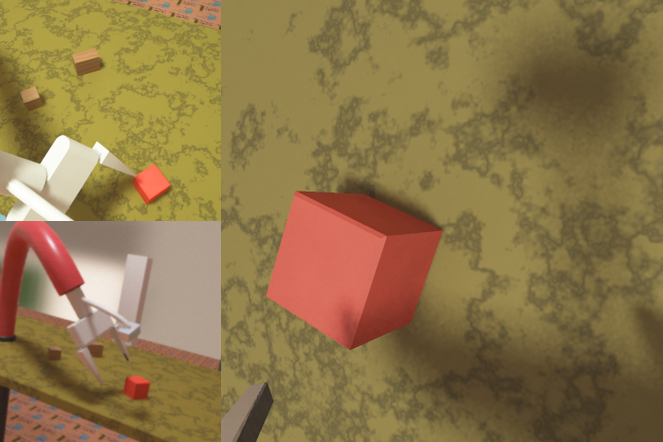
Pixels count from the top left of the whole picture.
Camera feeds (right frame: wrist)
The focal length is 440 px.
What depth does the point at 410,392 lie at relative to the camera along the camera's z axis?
0.22m

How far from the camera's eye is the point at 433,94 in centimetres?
20.9

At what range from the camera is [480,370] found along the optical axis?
0.662ft

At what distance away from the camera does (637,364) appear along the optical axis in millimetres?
171

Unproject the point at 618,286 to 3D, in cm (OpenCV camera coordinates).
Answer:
(7.0, 2.6, 17.3)

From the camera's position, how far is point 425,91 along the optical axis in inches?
8.31

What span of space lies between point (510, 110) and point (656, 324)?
0.11 m

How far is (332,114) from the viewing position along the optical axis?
9.34 inches

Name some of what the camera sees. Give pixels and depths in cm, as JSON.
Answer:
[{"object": "block", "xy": [352, 265], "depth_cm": 17.2}]

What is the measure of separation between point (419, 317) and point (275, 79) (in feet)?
0.52

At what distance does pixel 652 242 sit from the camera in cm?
16.7

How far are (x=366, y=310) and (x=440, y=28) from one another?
0.432 ft

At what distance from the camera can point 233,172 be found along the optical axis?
27.3 centimetres

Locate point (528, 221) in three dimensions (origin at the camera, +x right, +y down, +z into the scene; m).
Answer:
(0.037, 0.000, 0.190)

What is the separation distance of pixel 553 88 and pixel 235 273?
214 mm
